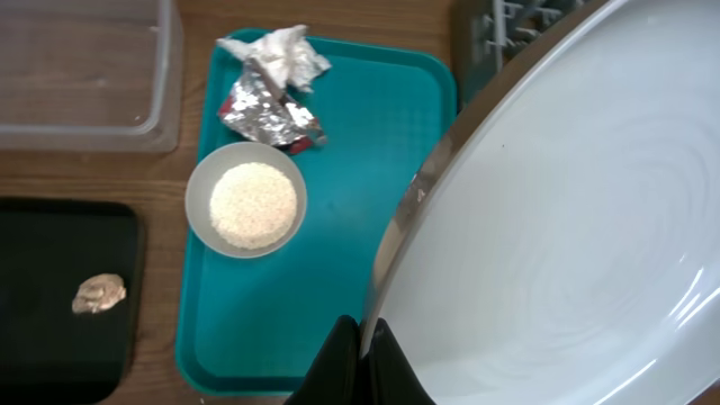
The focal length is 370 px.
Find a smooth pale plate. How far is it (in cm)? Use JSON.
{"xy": [551, 305], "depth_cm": 13.6}
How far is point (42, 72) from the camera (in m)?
0.404
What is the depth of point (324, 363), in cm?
6.7
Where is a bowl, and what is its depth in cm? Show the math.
Pixel: (243, 152)
Edge pixels: (186, 200), (306, 200)
Size in pixels = 306 - 186 = 120 px
Real size ~ 12.1 cm
Depth = focal length * real size / size in pixels = 370 * 12.1 / 120 = 37.3 cm
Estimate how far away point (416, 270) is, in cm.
9.5
